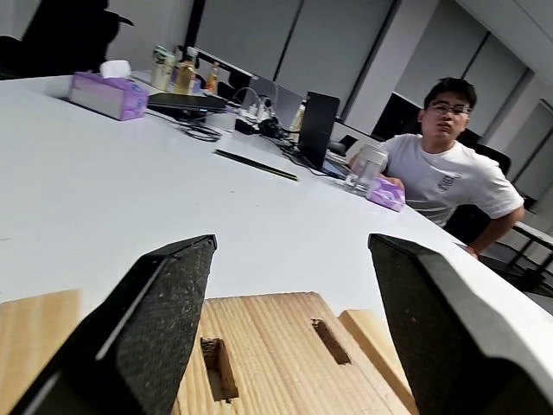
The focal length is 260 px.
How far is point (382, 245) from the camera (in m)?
0.090
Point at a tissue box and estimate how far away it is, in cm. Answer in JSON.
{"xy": [117, 98], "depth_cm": 47.9}
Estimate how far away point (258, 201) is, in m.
0.435
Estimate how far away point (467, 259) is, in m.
0.638
